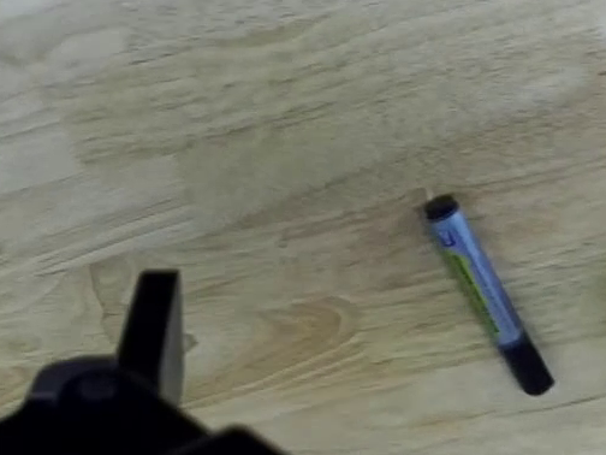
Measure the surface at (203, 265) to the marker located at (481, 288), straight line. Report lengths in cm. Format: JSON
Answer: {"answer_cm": 15.3}
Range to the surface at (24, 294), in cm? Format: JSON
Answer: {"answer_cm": 50.0}
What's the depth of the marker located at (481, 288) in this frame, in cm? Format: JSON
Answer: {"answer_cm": 48.5}
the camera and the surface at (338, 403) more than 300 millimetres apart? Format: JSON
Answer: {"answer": true}
